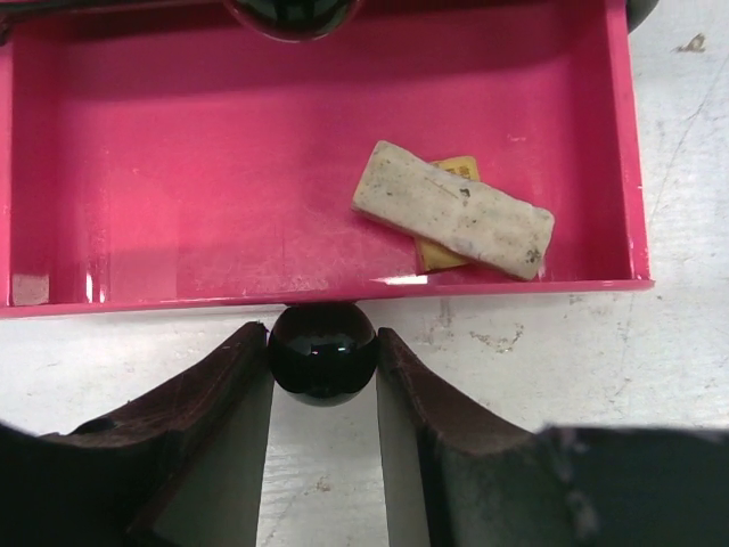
how far away is pixel <116, 213> from pixel <330, 416>
Use centimetres. Round it.
10
Identify the one closer to the camera: pixel <351, 64> or pixel <127, 409>.
pixel <127, 409>
Find out if pixel <111, 113> is farther than 7.5 centimeters from the camera
Write 1 for yes and 0 for no.
1
Depth reading at pixel <330, 416>? Use centimetres. Round it.
18
Give me the depth of pixel <116, 213>. Use centimetres. Round it.
17
Compute the depth of pixel <646, 139> in camera coordinates. Use centimetres. Round it.
19
Compute the depth of pixel <350, 133> in camera coordinates. Use centimetres. Round it.
17
How far apart, point to point, are pixel <127, 409> and pixel <351, 64>? Use centimetres. Round it.
14
